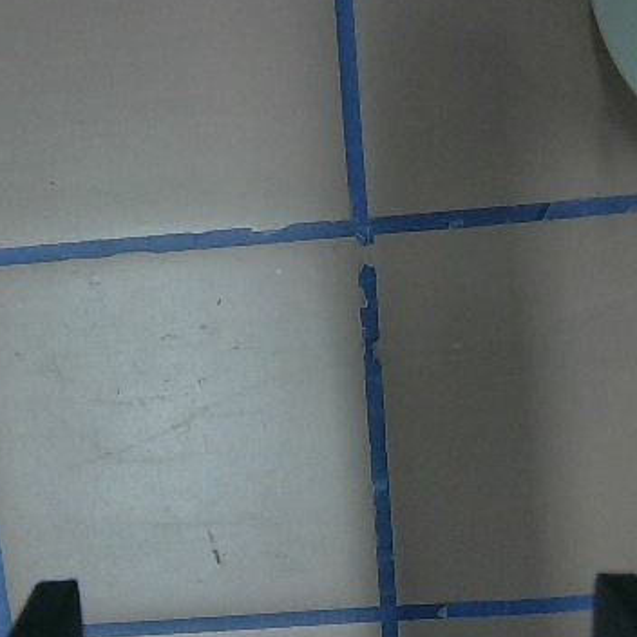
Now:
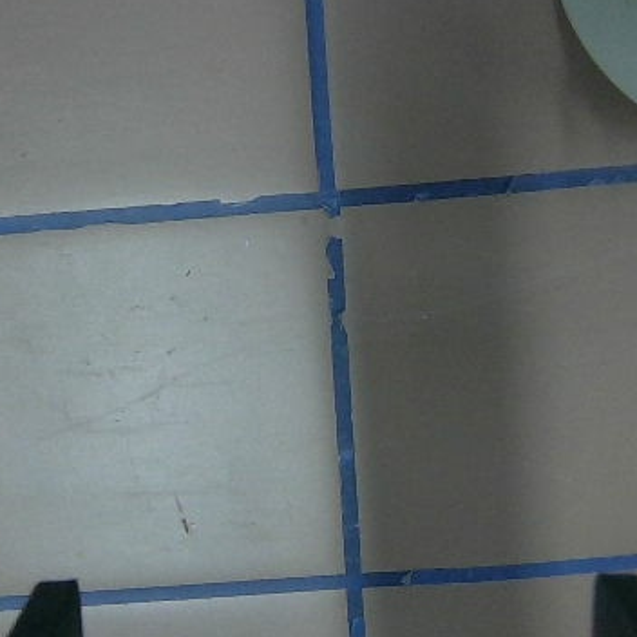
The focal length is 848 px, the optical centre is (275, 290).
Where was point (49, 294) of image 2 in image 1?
[79, 323]
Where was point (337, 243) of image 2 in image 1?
[369, 271]
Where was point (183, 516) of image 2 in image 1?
[214, 547]
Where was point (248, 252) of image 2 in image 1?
[280, 281]
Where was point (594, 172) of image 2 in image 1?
[633, 199]
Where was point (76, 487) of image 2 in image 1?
[106, 518]
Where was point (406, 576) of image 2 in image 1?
[442, 609]
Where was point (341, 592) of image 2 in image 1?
[375, 625]
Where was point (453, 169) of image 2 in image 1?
[488, 196]
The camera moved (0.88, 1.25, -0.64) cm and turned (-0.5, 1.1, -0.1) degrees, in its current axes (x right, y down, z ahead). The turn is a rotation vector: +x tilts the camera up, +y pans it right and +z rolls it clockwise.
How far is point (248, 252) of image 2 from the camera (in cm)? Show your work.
Same point in image 1: (280, 281)
Lens distortion: small
With the camera's turn undone = (280, 281) rotated by (0.5, -1.1, 0.1) degrees = (264, 274)
Shift in y = 274 - 252 = 22 px
Pixels from centre = 274 - 290 = -16 px
Depth = (focal length * move down - pixels from centre * move ahead) / shift = (848 * 1.25 - (-16) * (-0.64)) / 22 = (1060 - 10.24) / 22 = 1049.76 / 22 = 47.7 cm
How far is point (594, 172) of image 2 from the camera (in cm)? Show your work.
Same point in image 1: (633, 199)
Lens distortion: small
With the camera's turn undone = (633, 199) rotated by (0.5, -1.1, 0.1) degrees = (614, 193)
Shift in y = 193 - 172 = 21 px
Pixels from centre = 193 - 290 = -97 px
Depth = (focal length * move down - pixels from centre * move ahead) / shift = (848 * 1.25 - (-97) * (-0.64)) / 21 = (1060 - 62.08) / 21 = 997.92 / 21 = 47.5 cm
